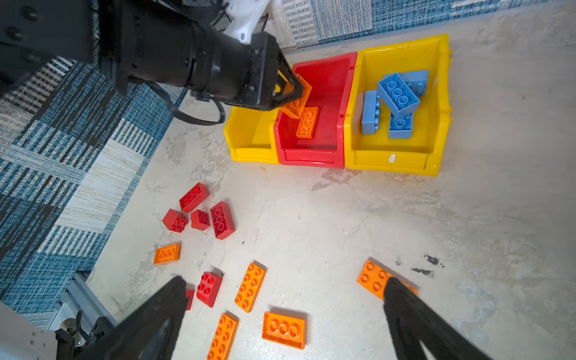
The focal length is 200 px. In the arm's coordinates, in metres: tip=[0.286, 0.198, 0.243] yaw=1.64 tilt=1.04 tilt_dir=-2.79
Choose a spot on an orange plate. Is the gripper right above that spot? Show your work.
Orange plate: at (372, 278)
Going straight down, the gripper lands at: (354, 296)
Error right in the picture ≈ 0.027 m
Error up in the picture ≈ 0.020 m
Picture right, in the arm's axes = (cos(yaw), sin(yaw)) = (cos(1.64), sin(1.64)) = (-0.069, 0.998)
Picture up, in the arm's axes = (-sin(yaw), cos(yaw)) = (-0.998, -0.069)
Move = error right · picture right + error up · picture up = 0.027 · (-0.069, 0.998) + 0.020 · (-0.998, -0.069) = (-0.022, 0.026) m
Target = tip + move = (0.286, 0.198) + (-0.022, 0.026) = (0.264, 0.224) m
Length of the move = √((-0.022)² + 0.026²) = 0.034 m
Lined up (within 0.02 m)? 0.034 ≥ 0.02, so no
